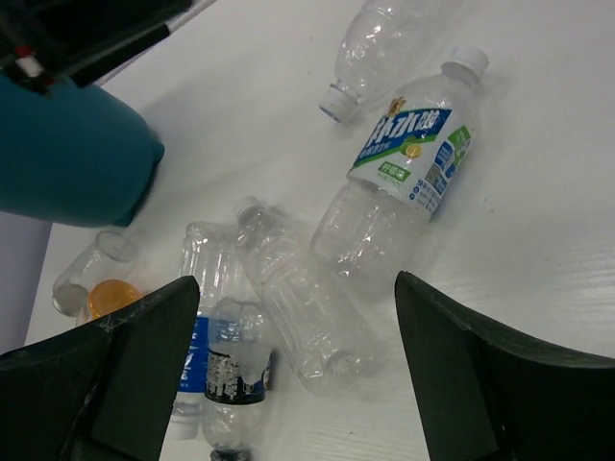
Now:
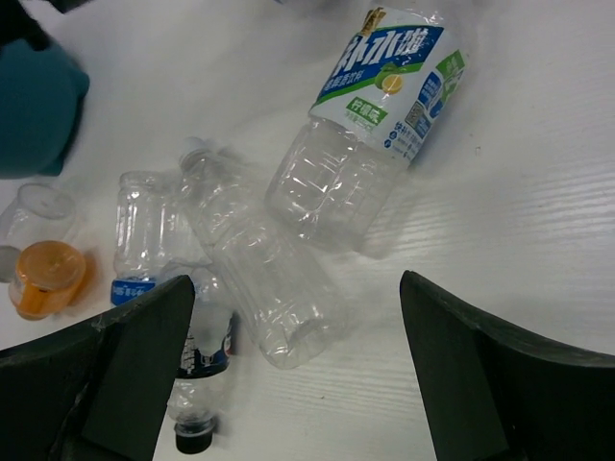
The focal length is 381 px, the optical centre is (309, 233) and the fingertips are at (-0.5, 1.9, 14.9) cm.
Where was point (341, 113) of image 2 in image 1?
[374, 174]
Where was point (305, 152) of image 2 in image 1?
[344, 205]
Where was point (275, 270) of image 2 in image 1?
[316, 307]
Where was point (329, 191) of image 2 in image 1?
[364, 237]
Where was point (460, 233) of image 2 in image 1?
[477, 282]
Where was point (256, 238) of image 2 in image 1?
[300, 278]
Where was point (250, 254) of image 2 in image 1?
[295, 293]
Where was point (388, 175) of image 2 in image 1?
[413, 223]
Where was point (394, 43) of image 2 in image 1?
[414, 121]
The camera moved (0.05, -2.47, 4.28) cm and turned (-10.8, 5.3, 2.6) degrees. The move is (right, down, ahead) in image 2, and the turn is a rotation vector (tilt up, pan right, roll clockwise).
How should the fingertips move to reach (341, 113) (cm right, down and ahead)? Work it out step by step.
Same point in image 1: (374, 174)
Lens distortion: small
Corrected for the turn = (374, 174) rotated by (10.8, -5.3, -2.6) degrees = (336, 96)
Shift in y = 96 - 113 = -17 px
Pixels from centre = 96 - 233 = -137 px
Depth = (focal length × move down - pixels from centre × move ahead) / shift = (381 × (-2.47) - (-137) × 4.28) / (-17) = (-941.07 - (-586.36)) / (-17) = -354.71 / (-17) = 20.9 cm
Right of the camera = (x - centre x) × depth / focal length = (341 - 309) × 20.9 / 381 = 1.8 cm
Down from the camera = (y - centre y) × depth / focal length = (113 - 233) × 20.9 / 381 = -6.6 cm
From the fingertips = (right, down, depth) - fingertips = (1.8, -6.6, 20.9) - (-0.5, 1.9, 14.9) = (2.3, -8.5, 6.0) cm
Between the fingers? no
